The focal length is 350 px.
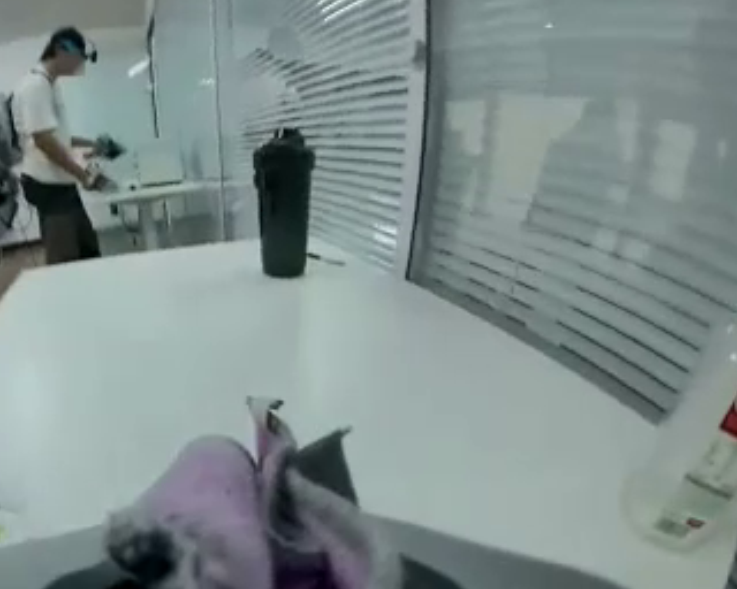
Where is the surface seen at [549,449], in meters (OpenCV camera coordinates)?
(0.143, 0.112, 0.253)

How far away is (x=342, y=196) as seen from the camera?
66.7 cm

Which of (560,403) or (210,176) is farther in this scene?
(210,176)

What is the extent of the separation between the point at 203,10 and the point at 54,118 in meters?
0.86

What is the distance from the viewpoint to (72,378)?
0.732 feet

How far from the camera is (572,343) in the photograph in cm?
38.1

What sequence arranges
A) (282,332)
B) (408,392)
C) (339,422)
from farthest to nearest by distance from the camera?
(282,332) → (408,392) → (339,422)

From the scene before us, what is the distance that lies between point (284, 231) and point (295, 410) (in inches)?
11.61

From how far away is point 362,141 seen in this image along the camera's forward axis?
58.8 centimetres

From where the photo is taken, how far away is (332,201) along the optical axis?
696mm

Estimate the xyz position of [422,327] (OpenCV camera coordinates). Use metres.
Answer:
(0.061, 0.037, 0.406)

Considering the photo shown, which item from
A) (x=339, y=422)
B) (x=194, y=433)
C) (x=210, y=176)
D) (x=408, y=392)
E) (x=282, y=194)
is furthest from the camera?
(x=210, y=176)

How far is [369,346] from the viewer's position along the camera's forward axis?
35.2cm

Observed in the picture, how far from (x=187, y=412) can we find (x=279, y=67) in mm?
858

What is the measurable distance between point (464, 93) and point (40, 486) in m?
0.57

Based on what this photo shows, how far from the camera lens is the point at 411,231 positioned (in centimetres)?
52.1

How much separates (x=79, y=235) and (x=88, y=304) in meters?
1.69

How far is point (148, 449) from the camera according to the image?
0.18 m

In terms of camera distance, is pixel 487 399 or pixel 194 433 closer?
pixel 194 433

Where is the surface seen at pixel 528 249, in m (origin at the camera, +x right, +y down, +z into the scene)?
(0.185, -0.052, 0.412)

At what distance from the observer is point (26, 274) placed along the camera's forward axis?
41.5cm

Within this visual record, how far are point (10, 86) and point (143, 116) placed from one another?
56.74 inches
